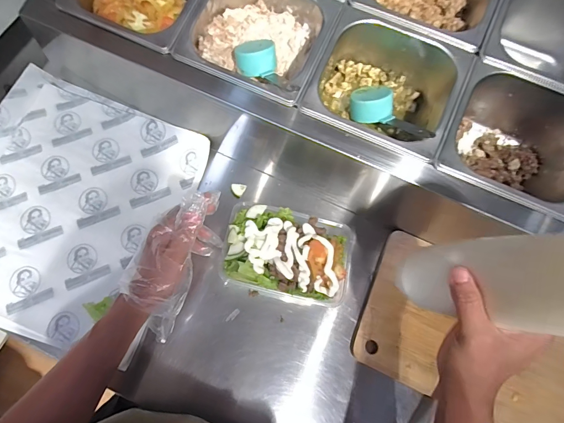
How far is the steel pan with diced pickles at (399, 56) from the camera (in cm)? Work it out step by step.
Edge pixels: (320, 57), (452, 110)
Real span ≈ 18.8 cm
Span in the image = √((452 - 320)² + (110 - 57)²) = 142 px
Focal length ≈ 350 px
Distance = focal length · real span / span in the image = 350 · 18.8 / 142 = 46.3 cm
